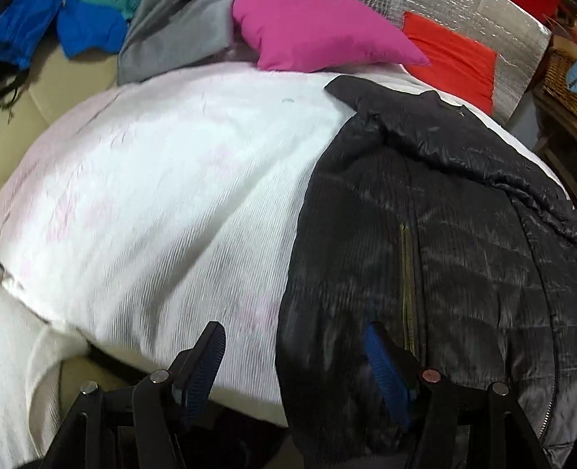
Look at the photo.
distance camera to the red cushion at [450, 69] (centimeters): 62
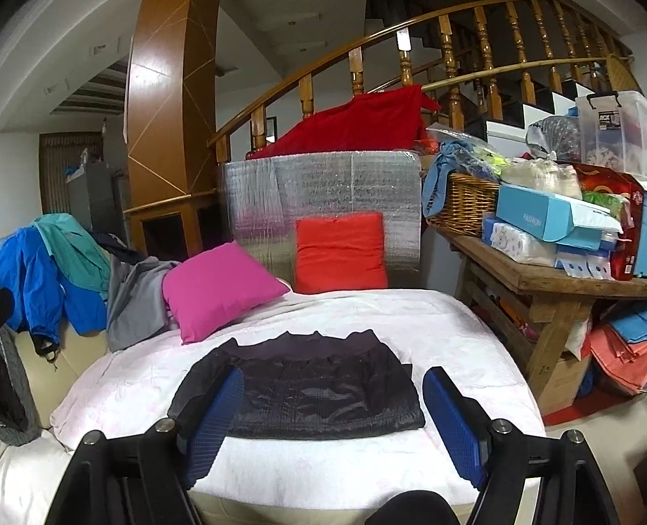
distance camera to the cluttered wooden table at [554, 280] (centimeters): 51
